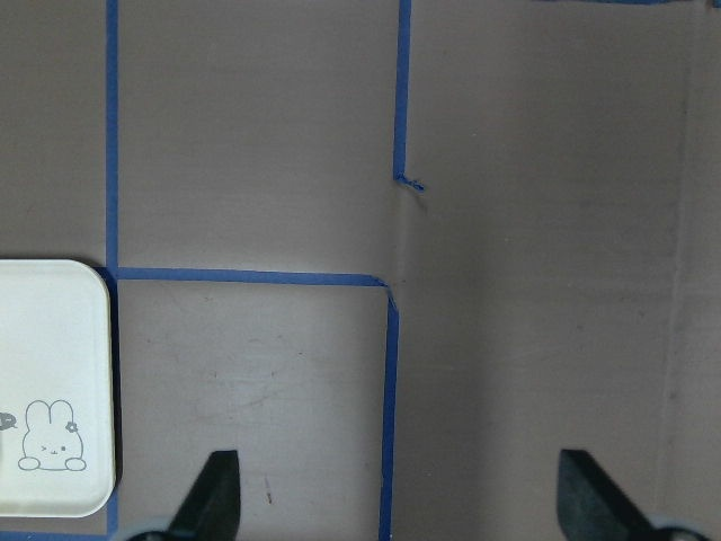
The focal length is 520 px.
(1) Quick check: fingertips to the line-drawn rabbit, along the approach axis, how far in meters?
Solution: about 0.278 metres
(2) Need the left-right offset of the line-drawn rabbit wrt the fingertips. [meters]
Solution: left by 0.286 metres
